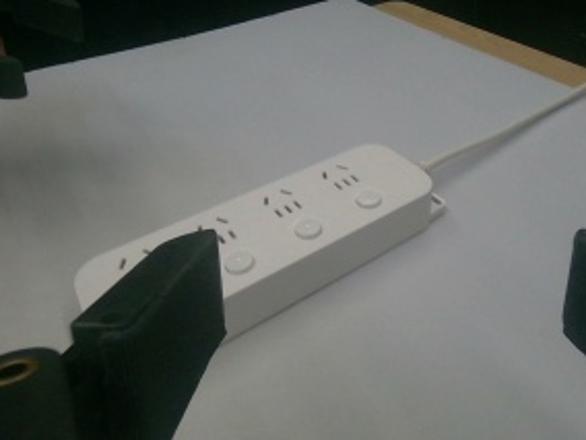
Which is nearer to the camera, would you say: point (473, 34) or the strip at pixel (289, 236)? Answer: the strip at pixel (289, 236)
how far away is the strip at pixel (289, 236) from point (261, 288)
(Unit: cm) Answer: 3.4 cm
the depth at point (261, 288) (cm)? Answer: 22.9 cm
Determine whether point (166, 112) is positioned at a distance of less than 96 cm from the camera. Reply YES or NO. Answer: YES
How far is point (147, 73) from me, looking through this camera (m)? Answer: 0.490 m
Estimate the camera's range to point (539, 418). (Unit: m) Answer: 0.190 m
